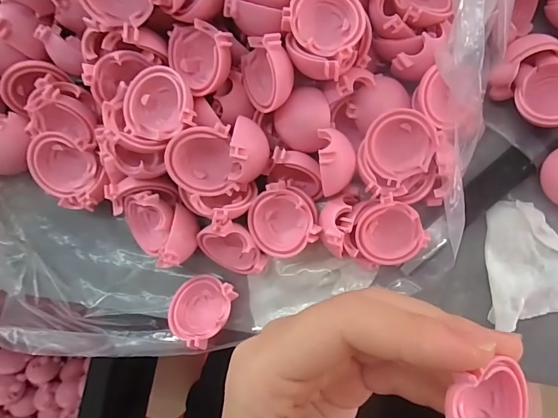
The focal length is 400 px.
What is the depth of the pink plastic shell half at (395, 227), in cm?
17.8
